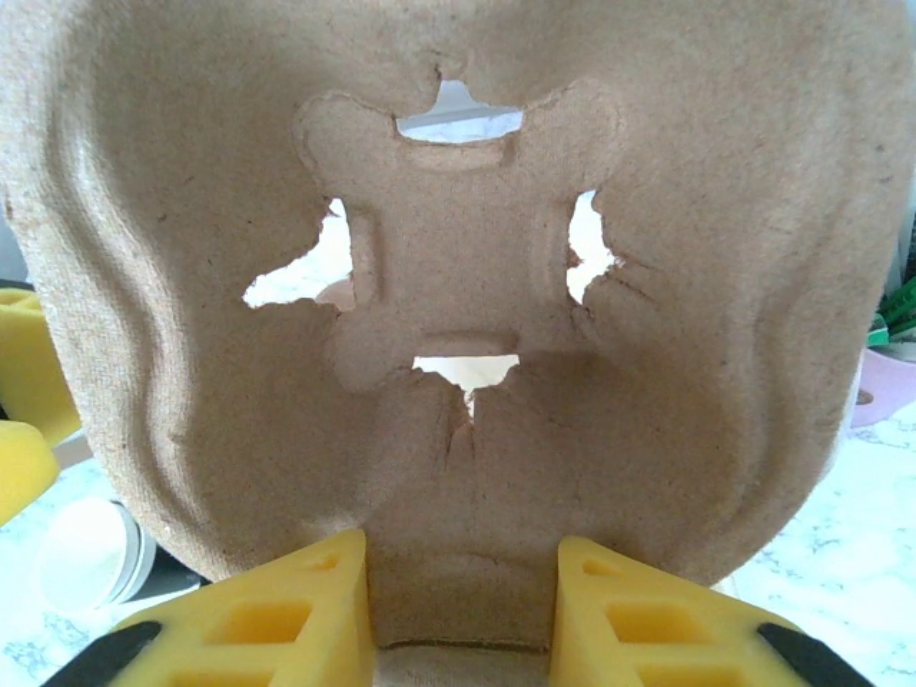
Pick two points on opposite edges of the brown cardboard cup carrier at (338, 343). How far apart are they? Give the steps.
Actual size ≈ 10.7 cm
Edge pixels: (55, 343), (862, 343)
Size in the image = 862 - 55 = 807 px
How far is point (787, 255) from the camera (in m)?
0.071
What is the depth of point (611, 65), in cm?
7.6
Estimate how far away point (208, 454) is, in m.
0.087
